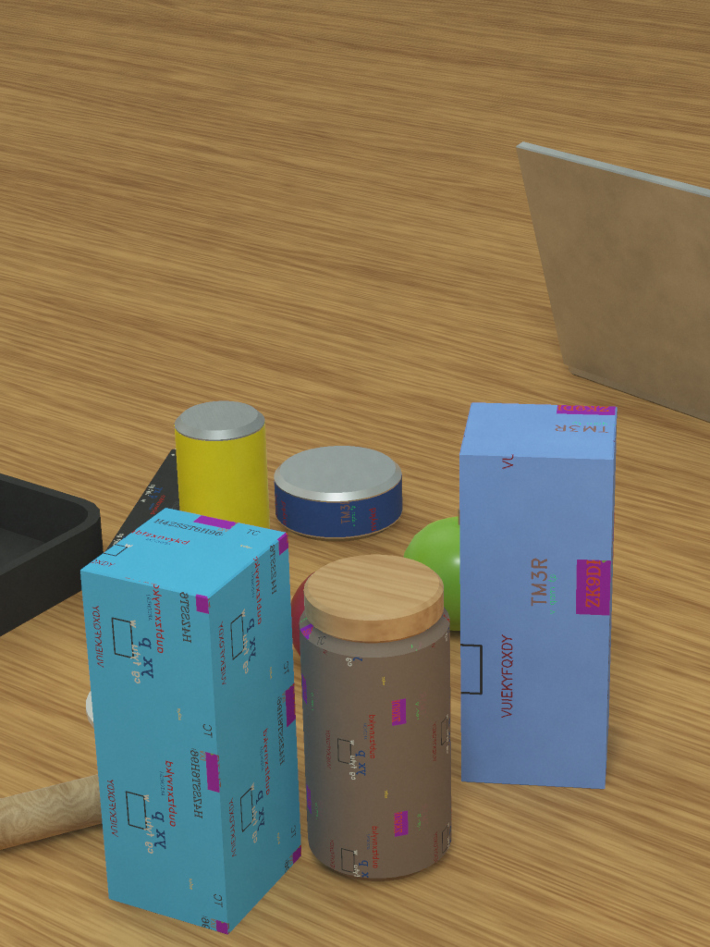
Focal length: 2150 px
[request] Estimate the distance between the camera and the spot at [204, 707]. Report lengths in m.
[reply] roughly 0.97 meters
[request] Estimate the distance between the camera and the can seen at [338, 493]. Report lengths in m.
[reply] roughly 1.39 meters
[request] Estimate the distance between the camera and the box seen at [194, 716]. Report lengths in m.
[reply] roughly 0.97 meters
